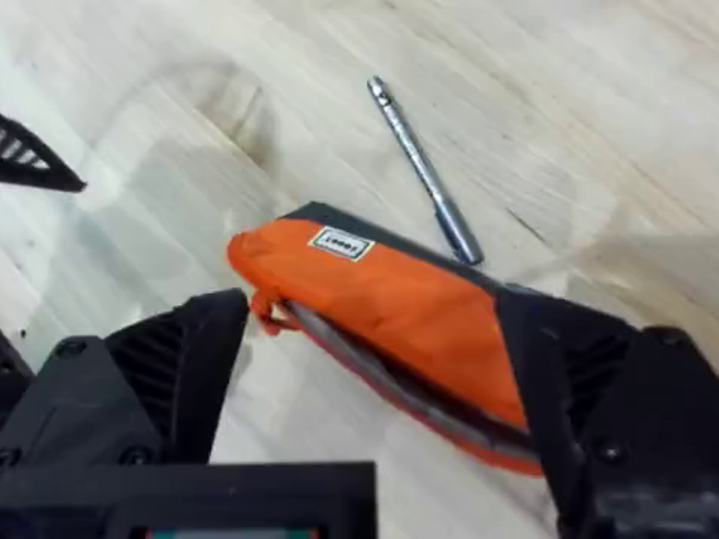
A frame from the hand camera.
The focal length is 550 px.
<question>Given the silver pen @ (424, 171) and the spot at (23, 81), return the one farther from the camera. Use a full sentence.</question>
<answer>As for the silver pen @ (424, 171) and the spot at (23, 81), the farther away is the spot at (23, 81).</answer>
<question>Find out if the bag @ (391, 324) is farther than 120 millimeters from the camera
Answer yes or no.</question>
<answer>yes</answer>
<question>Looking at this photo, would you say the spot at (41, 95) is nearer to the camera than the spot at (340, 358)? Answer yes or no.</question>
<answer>no</answer>
